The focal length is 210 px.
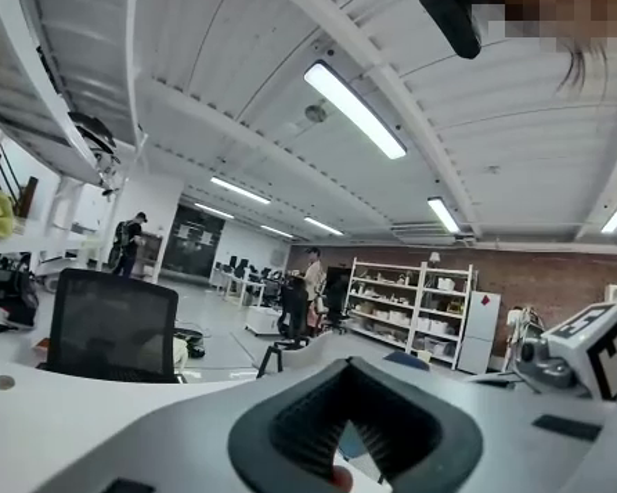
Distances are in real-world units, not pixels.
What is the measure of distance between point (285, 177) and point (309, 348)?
3.474m

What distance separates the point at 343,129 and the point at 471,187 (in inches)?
81.70

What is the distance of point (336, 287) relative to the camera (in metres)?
5.751

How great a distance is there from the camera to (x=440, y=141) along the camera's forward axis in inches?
78.97

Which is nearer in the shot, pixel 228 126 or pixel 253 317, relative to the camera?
pixel 228 126

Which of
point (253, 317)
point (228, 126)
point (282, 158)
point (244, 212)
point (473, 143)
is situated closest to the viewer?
point (473, 143)

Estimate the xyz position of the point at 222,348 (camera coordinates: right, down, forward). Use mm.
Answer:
(-1230, 1383, 2666)

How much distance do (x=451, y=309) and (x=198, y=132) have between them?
18.576 feet

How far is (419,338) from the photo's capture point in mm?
3702

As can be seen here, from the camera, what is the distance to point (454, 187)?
94.87 inches

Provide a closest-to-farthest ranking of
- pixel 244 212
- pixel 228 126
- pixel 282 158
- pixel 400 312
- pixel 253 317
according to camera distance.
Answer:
pixel 228 126, pixel 282 158, pixel 253 317, pixel 400 312, pixel 244 212

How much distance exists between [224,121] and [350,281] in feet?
15.275

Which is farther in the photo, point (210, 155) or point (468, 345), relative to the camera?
point (210, 155)

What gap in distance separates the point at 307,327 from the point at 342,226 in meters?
3.268

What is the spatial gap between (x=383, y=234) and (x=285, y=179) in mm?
2952

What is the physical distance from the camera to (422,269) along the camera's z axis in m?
4.089

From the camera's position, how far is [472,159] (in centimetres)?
202.4

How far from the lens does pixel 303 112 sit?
233.1 centimetres

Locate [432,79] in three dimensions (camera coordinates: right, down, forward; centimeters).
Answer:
(102.3, -150.3, 136.6)

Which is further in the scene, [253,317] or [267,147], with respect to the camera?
[253,317]

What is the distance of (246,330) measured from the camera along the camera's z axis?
12.189 ft

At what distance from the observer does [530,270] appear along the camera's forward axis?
261.5cm

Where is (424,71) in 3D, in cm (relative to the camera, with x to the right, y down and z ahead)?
(92.2, -153.4, 132.6)
